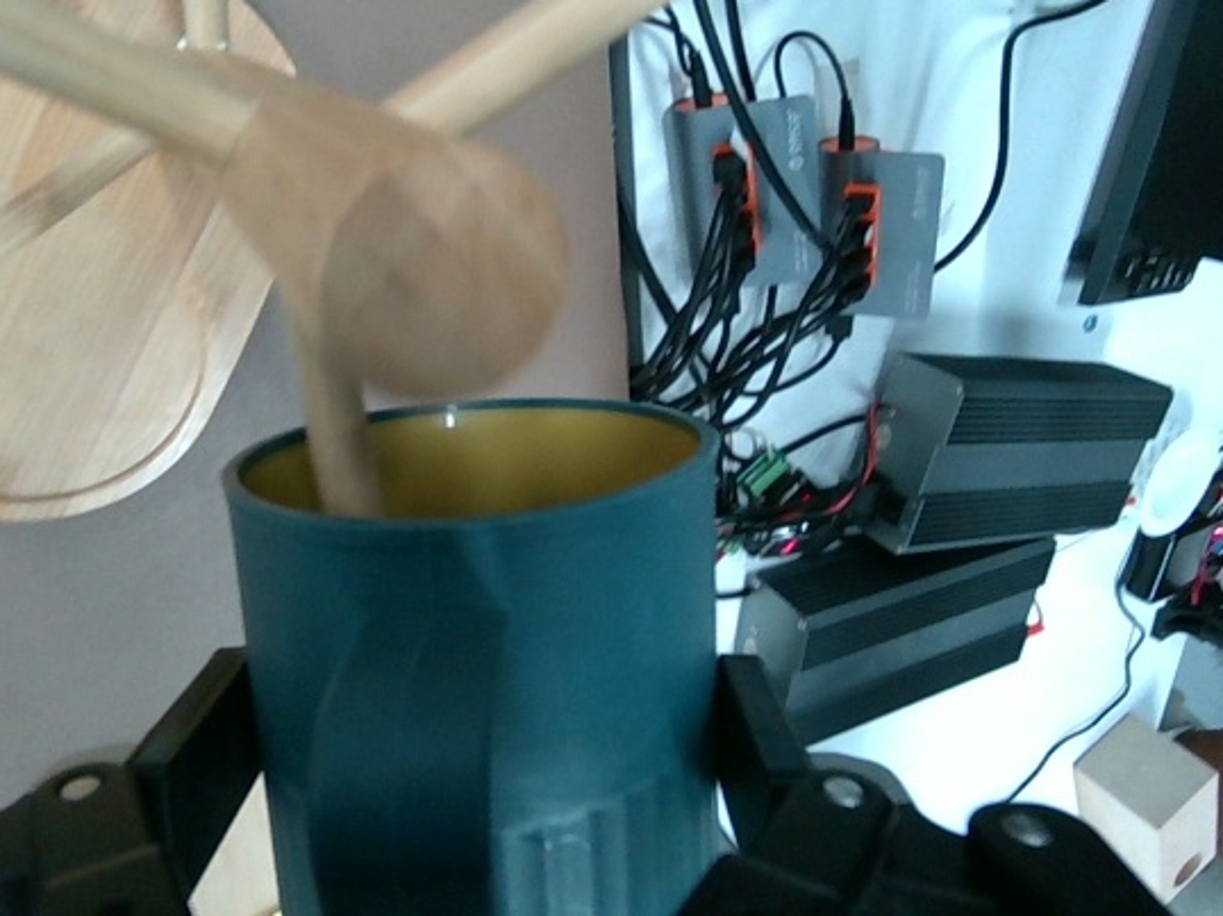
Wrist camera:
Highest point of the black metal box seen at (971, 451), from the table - 0.06 m.
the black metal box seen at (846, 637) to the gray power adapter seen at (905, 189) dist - 0.29 m.
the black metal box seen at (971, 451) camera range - 0.55 m.
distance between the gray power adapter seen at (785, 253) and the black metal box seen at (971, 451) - 0.22 m.
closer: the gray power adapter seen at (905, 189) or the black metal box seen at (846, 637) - The gray power adapter.
